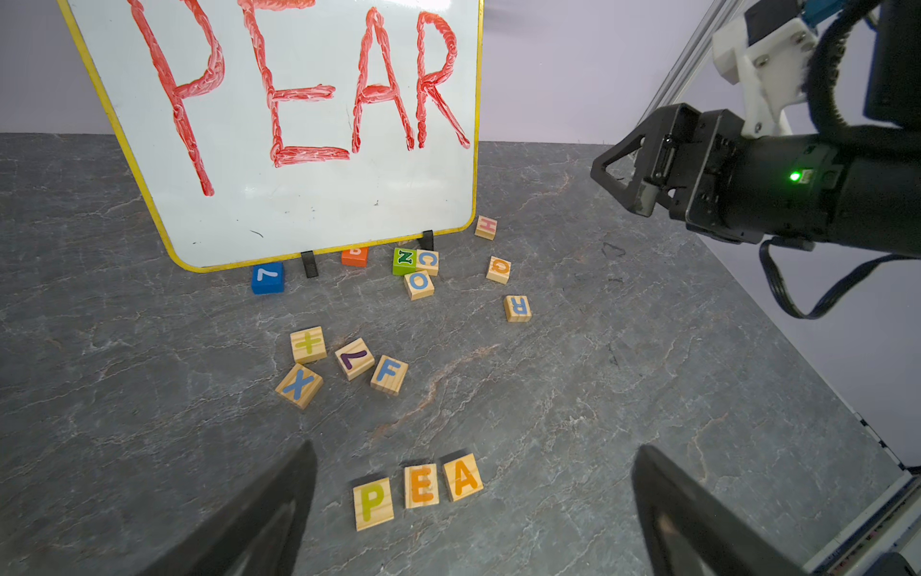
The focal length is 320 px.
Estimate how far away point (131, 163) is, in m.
0.288
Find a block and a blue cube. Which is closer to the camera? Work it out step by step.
Block: at (372, 495), depth ≈ 27.5 cm
Blue cube: at (266, 272), depth ≈ 36.8 cm
Comparison: 27.5 < 36.8
Closer: block
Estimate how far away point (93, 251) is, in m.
0.349
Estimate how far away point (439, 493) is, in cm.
29.9
